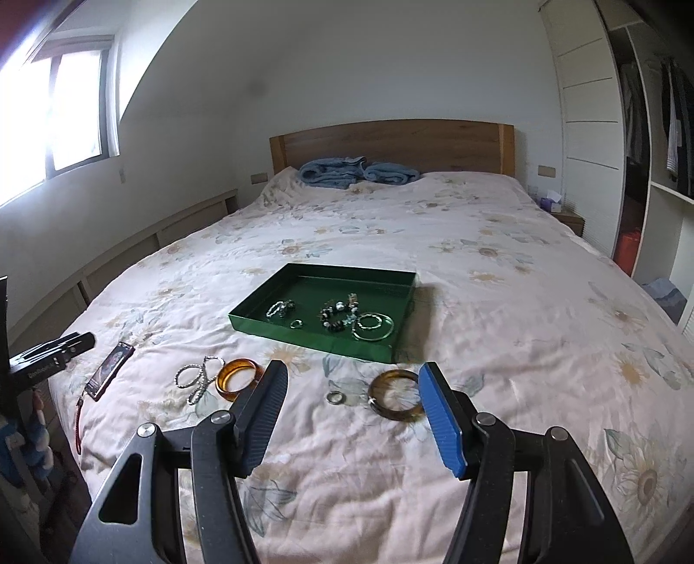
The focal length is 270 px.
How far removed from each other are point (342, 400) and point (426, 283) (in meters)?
0.315

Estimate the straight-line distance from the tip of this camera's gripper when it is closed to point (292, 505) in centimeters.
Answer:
20.0

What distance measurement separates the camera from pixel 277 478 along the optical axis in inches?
8.98

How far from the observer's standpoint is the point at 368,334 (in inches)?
16.60

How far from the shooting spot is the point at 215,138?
1.725 meters

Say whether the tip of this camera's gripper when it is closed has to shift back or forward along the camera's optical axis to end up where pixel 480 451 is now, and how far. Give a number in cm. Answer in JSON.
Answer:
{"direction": "back", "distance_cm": 6.8}

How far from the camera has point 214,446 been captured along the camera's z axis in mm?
58

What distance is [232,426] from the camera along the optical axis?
6.8 centimetres

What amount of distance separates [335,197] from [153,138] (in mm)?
1325

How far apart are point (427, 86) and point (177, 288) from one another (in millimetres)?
1969

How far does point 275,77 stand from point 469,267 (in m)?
2.179

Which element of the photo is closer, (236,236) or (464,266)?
(464,266)

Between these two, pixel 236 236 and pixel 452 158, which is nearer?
pixel 236 236

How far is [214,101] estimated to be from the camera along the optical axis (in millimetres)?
1569

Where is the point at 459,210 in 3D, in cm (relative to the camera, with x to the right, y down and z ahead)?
(45.3, -36.0, 103.2)

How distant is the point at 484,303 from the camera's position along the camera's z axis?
17.76 inches

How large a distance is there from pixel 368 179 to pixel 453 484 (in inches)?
63.09

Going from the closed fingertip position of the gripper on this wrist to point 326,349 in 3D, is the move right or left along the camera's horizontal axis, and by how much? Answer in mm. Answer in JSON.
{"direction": "left", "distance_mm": 40}

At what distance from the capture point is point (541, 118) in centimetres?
130.2

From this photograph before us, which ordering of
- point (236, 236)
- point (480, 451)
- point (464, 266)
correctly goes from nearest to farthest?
point (480, 451), point (464, 266), point (236, 236)

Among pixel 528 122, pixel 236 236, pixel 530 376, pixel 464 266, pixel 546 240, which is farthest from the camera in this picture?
pixel 528 122

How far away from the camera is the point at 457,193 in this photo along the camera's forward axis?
1285 mm

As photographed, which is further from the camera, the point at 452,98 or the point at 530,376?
the point at 452,98

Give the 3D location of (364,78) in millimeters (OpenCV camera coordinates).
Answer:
(84, -1601, 1491)

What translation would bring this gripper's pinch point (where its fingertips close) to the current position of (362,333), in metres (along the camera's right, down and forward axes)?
(0.014, 0.025, 0.296)

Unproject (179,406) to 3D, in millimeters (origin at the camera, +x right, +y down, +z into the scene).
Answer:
(-260, 166, 314)

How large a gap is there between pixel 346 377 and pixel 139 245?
5.391 feet
